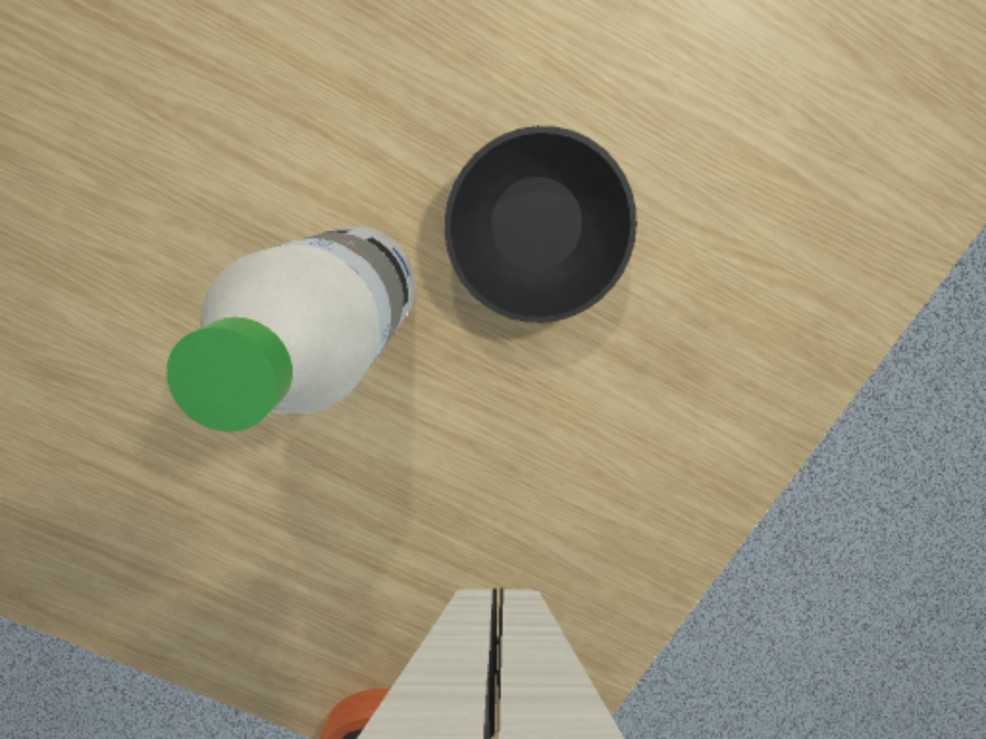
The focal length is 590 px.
TCP lateral offset to the bottle at (291, 328): 2.5 in to the left
the bowl at (540, 224) left or right of hand: right
hand-frame displacement to pixel (804, 49): 5.5 in to the right, 5.5 in up and 8.7 in forward
pixel (389, 368) side relative to gripper (left/right): left
depth reading for the bowl at (540, 224): 11.9 in
lateral correction for pixel (434, 437): left
distance camera to the bottle at (291, 328): 7.1 in
